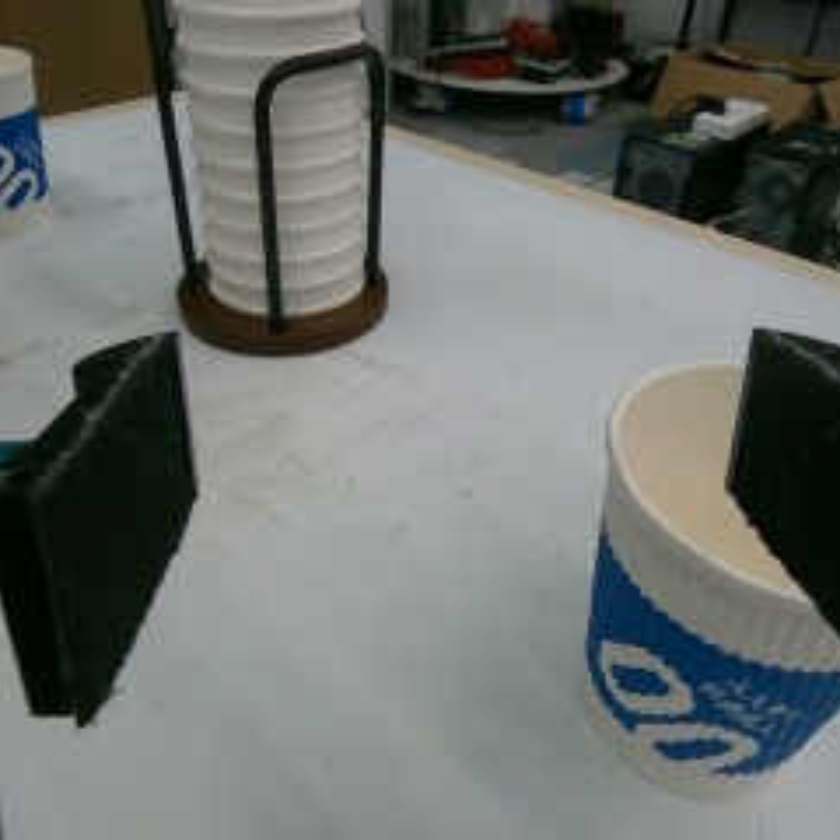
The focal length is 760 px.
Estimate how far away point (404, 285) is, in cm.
41.5
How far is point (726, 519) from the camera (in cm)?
21.6
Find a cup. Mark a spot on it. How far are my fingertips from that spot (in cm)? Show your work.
Where the fingertips would meet: pixel (463, 463), depth ≈ 11.2 cm
Cup: pixel (726, 673), depth ≈ 15.4 cm
Ahead = object depth - fingertip depth = 15.4 - 11.2 = 4.2 cm
Right of the fingertips ≈ 5.7 cm
Down from the fingertips ≈ 4.5 cm
Total distance = √(ahead² + right² + down²) = √(4.2² + 5.7² + 4.5²) = 8.4 cm
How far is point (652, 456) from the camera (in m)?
0.197
